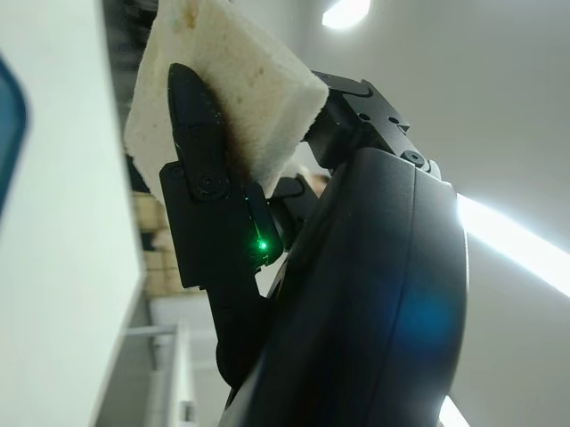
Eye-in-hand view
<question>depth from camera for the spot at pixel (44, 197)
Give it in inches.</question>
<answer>12.0 inches</answer>
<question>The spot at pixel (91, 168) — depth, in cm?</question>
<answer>42.8 centimetres</answer>
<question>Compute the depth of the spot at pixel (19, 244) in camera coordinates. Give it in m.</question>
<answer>0.262 metres</answer>
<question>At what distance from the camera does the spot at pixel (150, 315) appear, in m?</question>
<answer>3.605 metres</answer>
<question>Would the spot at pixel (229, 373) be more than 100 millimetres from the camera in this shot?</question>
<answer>no</answer>
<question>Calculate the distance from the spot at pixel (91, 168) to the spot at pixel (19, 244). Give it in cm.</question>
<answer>19.8 centimetres</answer>
